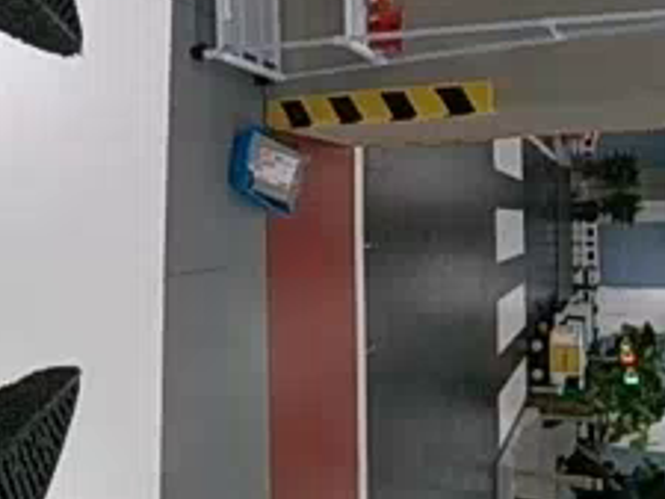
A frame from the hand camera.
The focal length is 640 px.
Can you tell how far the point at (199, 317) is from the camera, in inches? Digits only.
75.4

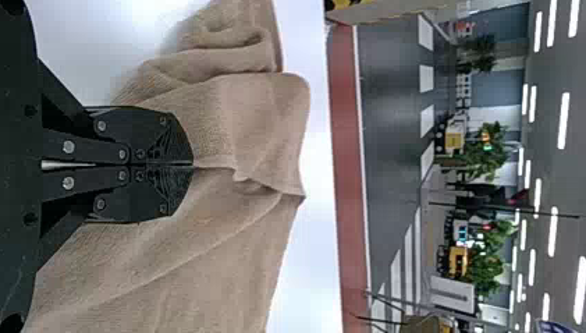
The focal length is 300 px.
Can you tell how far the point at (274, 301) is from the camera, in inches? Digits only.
16.7

